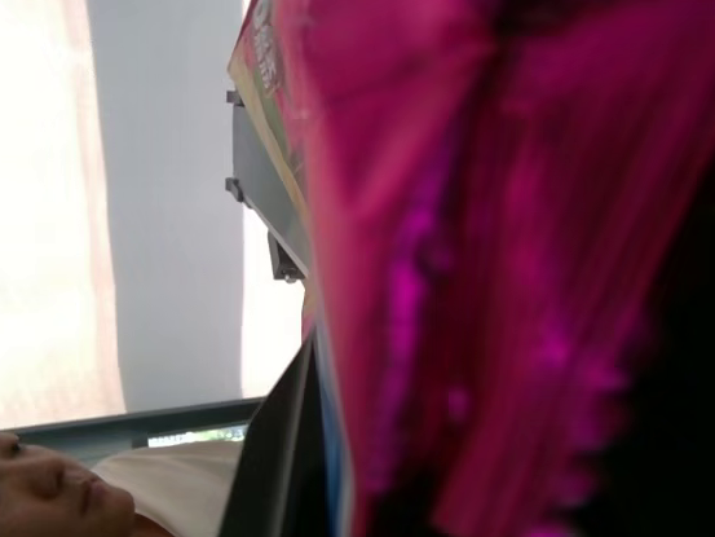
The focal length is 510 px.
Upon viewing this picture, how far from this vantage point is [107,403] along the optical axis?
39.72 inches

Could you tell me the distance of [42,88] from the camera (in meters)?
0.735

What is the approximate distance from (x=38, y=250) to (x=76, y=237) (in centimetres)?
6.4

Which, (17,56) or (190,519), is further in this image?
(17,56)

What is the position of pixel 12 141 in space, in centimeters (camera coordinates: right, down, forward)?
(-51.5, -18.9, 75.6)

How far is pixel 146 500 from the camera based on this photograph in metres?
0.558

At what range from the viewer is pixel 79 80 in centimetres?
74.3

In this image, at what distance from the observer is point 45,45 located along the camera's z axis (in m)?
0.712

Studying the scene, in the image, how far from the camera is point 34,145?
0.766 m

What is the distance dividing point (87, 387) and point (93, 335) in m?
0.120

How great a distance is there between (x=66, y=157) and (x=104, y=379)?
43.6 cm

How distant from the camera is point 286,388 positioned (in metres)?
0.076

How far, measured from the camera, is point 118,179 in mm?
823

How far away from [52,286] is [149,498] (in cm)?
48.3

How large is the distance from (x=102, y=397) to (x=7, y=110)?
551 millimetres

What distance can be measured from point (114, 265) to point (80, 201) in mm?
125

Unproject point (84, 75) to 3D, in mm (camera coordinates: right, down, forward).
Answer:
(-400, -283, 742)

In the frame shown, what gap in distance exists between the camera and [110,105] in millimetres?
770

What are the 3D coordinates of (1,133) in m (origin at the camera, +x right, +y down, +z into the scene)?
(-0.524, -0.199, 0.747)
